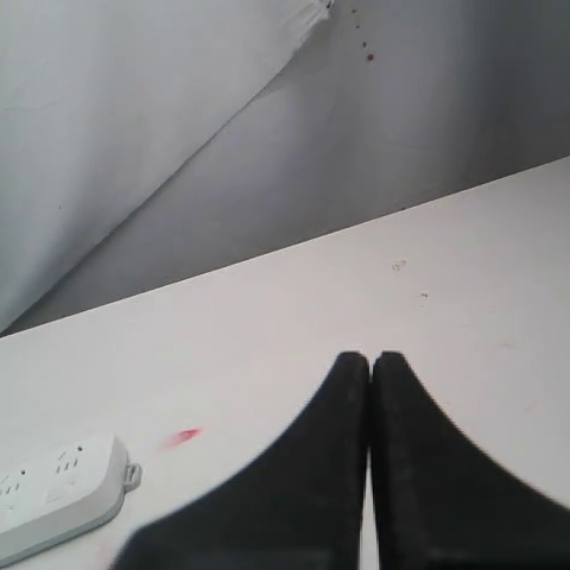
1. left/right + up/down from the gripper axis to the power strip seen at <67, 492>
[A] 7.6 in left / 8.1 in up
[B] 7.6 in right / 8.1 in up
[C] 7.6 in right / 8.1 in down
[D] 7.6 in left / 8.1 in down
[D]
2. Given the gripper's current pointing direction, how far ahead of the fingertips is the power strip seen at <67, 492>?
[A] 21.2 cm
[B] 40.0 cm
[A]
